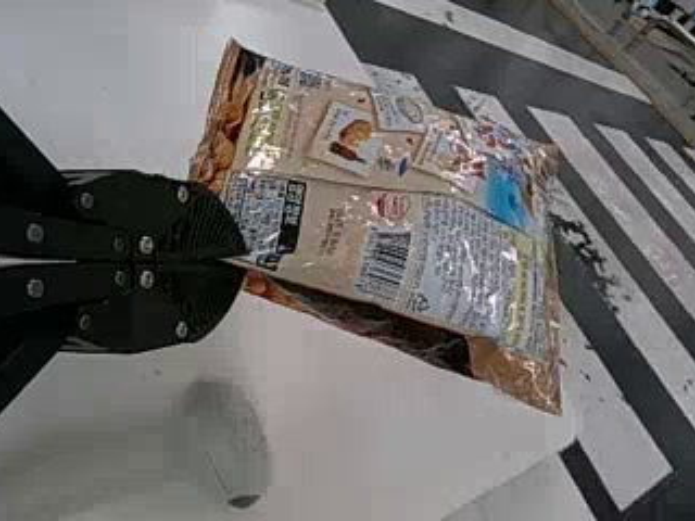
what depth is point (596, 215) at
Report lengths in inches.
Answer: 104
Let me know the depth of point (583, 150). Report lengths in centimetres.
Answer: 322
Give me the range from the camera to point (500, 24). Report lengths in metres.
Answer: 4.27
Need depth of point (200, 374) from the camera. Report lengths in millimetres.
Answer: 325
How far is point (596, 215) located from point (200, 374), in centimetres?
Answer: 280
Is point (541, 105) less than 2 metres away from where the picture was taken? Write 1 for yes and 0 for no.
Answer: 0
